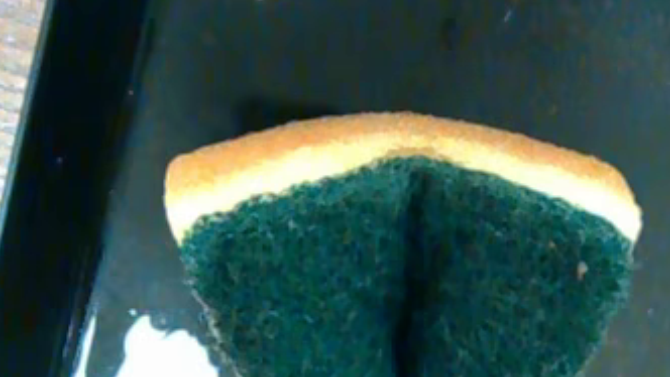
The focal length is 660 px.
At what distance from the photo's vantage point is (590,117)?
0.516 ft

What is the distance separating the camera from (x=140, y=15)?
0.475 feet

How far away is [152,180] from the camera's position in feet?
0.496

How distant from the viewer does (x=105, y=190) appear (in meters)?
0.149

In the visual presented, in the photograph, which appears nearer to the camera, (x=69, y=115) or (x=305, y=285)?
(x=305, y=285)

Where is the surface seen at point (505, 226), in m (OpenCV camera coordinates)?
(0.020, 0.005, 0.076)

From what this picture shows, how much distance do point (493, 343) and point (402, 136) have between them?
1.09 inches

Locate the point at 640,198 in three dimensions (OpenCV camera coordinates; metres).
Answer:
(0.078, 0.002, 0.159)

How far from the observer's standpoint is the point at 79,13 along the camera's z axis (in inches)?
4.72

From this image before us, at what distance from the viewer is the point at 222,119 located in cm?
15.2

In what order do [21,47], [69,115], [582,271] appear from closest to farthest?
[582,271] < [69,115] < [21,47]

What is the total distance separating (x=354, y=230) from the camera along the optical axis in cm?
7.7

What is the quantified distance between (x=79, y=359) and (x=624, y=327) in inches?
5.23

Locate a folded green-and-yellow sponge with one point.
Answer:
(412, 301)

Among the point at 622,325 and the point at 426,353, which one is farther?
the point at 622,325

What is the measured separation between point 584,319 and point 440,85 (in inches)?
3.50

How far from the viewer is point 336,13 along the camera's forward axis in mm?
152

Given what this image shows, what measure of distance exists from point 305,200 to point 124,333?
0.095 m
